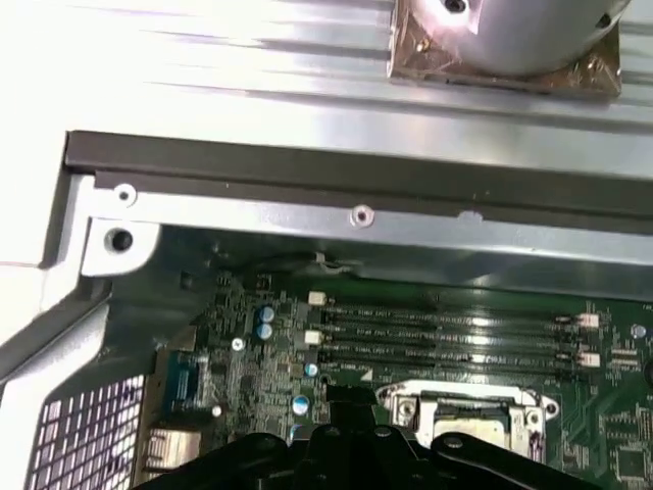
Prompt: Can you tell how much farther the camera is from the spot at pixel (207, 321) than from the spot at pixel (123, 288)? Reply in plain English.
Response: Around 0.131 m deeper.

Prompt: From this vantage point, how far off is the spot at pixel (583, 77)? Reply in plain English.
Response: It's roughly 0.279 m from the lens.

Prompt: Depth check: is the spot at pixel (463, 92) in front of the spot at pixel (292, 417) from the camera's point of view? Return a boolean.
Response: false

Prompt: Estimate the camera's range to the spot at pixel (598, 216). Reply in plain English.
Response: Around 0.088 m.

